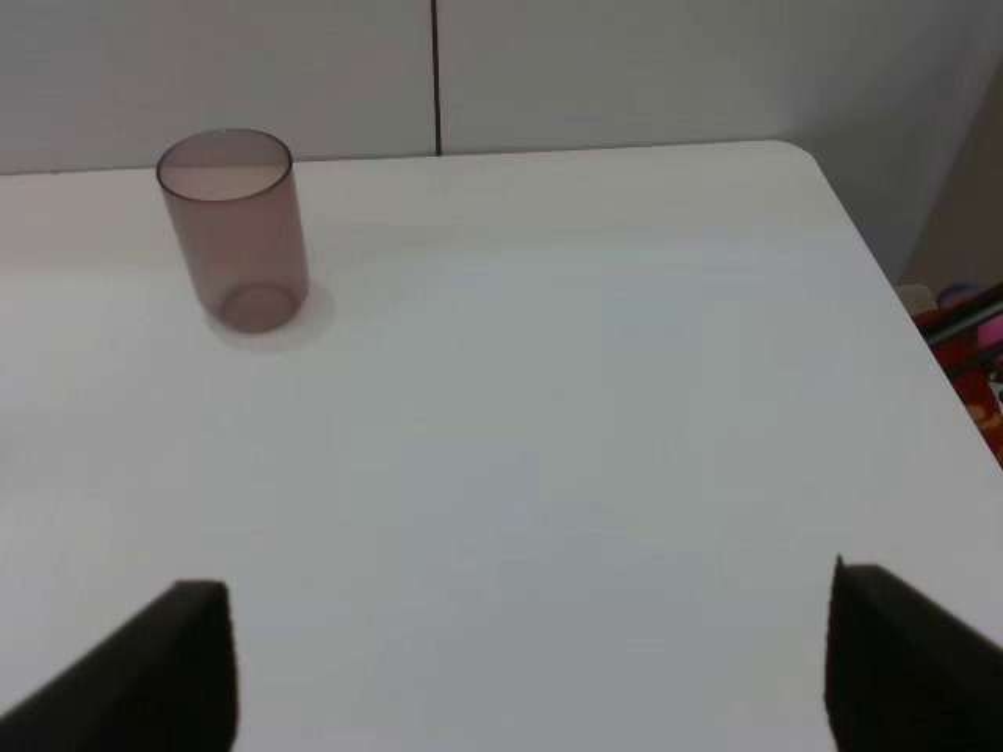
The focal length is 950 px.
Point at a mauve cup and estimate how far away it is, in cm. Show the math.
Position in the image: (232, 227)
Edges: (212, 131), (276, 326)
Size in pixels = sqrt((276 - 212)**2 + (326 - 131)**2) = 205 px
Physical size ~ 11.5 cm
Depth = focal length * physical size / size in pixels = 950 * 11.5 / 205 = 53.3 cm
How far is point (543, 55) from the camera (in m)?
0.66
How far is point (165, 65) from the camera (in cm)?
64.3
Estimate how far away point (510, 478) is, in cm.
47.8
